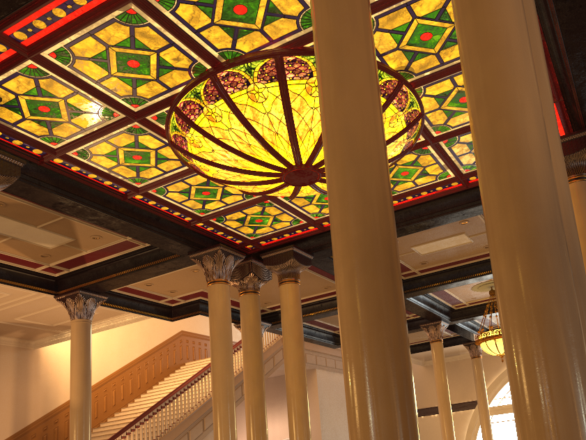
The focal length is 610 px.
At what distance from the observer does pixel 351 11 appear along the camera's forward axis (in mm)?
3607

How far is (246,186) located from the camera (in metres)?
7.79

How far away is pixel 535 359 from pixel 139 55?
16.3 ft

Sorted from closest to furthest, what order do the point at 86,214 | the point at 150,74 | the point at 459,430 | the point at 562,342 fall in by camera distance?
the point at 562,342 → the point at 150,74 → the point at 86,214 → the point at 459,430

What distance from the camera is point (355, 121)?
333 cm

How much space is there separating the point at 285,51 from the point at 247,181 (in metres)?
1.89

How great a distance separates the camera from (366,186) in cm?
318

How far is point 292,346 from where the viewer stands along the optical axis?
9.71m

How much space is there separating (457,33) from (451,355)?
22.6 meters

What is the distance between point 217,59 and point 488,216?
4.14 metres

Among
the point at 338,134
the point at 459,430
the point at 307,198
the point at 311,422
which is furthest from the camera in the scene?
the point at 459,430

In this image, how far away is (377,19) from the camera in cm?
589

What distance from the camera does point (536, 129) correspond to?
2.82 m

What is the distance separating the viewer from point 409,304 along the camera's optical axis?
14.3 m

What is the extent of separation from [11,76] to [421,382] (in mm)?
21752

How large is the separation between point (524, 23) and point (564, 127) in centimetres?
520

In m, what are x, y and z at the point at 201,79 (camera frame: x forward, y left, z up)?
(6.40, 0.89, 1.33)

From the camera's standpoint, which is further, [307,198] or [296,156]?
[307,198]

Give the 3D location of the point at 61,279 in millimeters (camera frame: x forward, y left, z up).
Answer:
(11607, 4186, -1132)

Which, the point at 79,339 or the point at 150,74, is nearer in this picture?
the point at 150,74

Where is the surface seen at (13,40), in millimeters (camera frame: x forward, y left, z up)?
(5945, 2419, 1510)

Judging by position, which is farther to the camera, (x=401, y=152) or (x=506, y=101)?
(x=401, y=152)

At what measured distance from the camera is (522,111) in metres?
2.83
